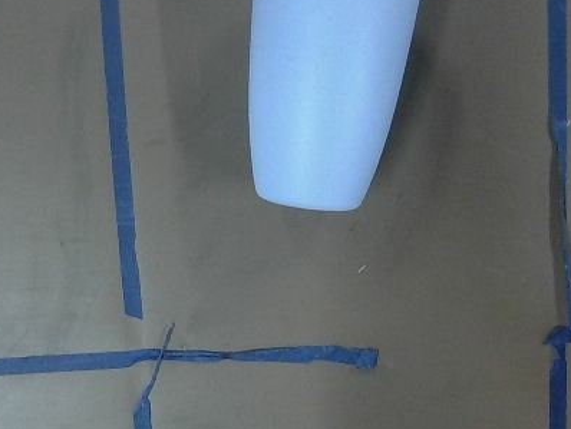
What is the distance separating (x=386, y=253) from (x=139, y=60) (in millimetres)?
171

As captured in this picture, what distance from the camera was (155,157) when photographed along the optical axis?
36.2 centimetres

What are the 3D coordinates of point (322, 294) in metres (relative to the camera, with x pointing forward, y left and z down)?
(0.375, -0.020, 0.045)

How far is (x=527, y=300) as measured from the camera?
1.258 feet

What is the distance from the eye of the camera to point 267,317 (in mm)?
374

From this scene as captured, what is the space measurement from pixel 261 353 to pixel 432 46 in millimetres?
192

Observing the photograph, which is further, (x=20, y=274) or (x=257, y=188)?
(x=20, y=274)

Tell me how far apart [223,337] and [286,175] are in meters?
0.113

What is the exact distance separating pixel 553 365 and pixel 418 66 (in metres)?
0.185

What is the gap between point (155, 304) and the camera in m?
0.369

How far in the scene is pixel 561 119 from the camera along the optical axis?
376 millimetres

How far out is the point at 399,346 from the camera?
380mm

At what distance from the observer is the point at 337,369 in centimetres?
37.9

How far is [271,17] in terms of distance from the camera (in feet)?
0.987

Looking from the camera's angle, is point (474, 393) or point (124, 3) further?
point (474, 393)

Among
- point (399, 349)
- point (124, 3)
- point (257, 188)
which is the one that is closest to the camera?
point (257, 188)

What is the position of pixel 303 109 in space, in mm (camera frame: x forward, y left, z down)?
(301, -8, -46)

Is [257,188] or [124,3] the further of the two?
[124,3]

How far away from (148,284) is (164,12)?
14.7cm

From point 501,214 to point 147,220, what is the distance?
19.6cm

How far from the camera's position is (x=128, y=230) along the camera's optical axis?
14.35 inches

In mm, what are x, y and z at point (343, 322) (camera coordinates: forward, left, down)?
(377, -33, 61)

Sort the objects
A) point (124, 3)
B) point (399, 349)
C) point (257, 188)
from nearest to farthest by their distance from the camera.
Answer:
point (257, 188) < point (124, 3) < point (399, 349)
